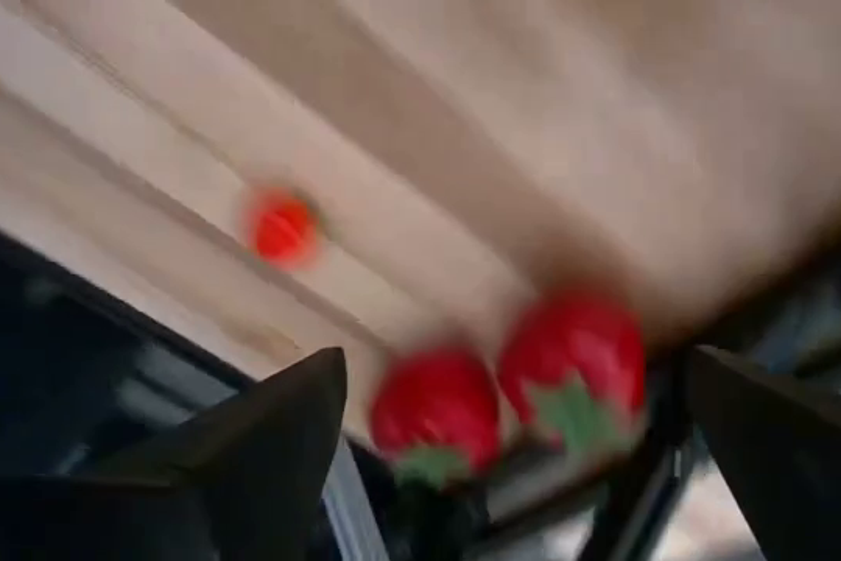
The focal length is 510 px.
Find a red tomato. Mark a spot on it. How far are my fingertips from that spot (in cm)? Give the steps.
Where the fingertips would meet: at (528, 369), depth ≈ 10.9 cm
Red tomato: at (435, 405), depth ≈ 24.7 cm
Forward = object depth − fingertip depth = 24.7 − 10.9 = 13.8 cm
Right of the fingertips ≈ -3.2 cm
Down from the fingertips ≈ 4.1 cm
Total distance = √(forward² + right² + down²) = √(13.8² + (-3.2)² + 4.1²) = 14.7 cm
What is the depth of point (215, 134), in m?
0.232
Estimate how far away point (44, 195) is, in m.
0.266
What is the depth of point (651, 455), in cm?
22.4
